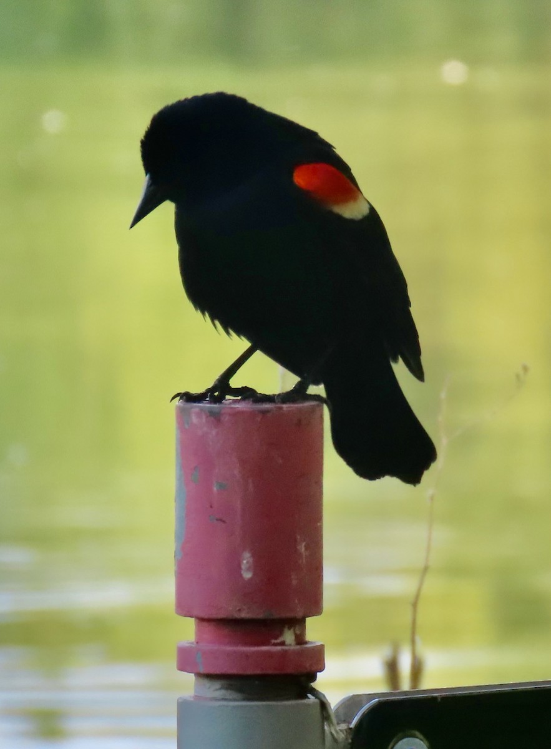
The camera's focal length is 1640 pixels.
**Question:** dist the spot at pixel <190, 480> to the red-winged blackbird at <292, 266>?
**Answer:** about 9.0 inches

**Question:** How far from the spot at pixel <296, 306> is the spot at pixel <313, 431>?
**Answer:** about 8.4 inches

**Question:** When you look at this photo, can you tell me which of the two, the red-winged blackbird or the spot at pixel <190, 480>, is positioned farther away from the camera that took it?
**Answer:** the red-winged blackbird

**Question:** Which one is more in the foreground, the spot at pixel <296, 306> or the spot at pixel <295, 456>?
**Answer:** the spot at pixel <295, 456>

**Question:** I'm checking: the spot at pixel <313, 431> further than 43 inches from the camera?
**Answer:** nope

